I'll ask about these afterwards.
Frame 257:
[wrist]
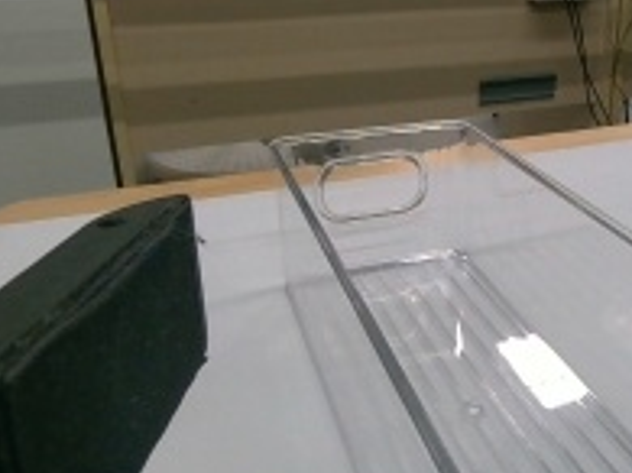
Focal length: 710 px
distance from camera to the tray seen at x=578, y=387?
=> ~267 mm
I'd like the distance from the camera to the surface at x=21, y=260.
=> ~402 mm
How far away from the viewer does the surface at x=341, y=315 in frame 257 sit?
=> ~220 mm
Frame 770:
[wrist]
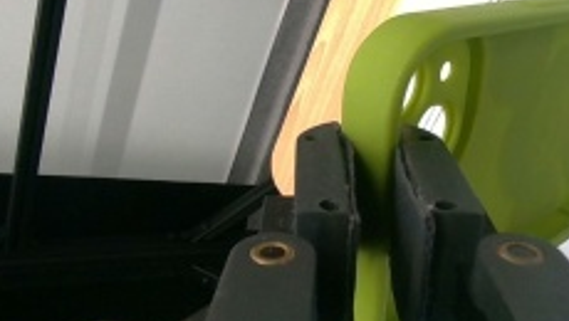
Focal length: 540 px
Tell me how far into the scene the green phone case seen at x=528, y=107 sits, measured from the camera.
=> ~137 mm
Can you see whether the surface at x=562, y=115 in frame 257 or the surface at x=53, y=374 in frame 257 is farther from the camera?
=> The surface at x=562, y=115 in frame 257
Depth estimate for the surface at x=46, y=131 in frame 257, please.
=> ~1410 mm
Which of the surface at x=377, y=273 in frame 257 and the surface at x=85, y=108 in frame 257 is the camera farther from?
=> The surface at x=85, y=108 in frame 257
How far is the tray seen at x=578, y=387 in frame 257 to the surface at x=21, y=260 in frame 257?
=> ~289 mm
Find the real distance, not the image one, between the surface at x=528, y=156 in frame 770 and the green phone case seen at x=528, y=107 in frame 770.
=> ~22 mm
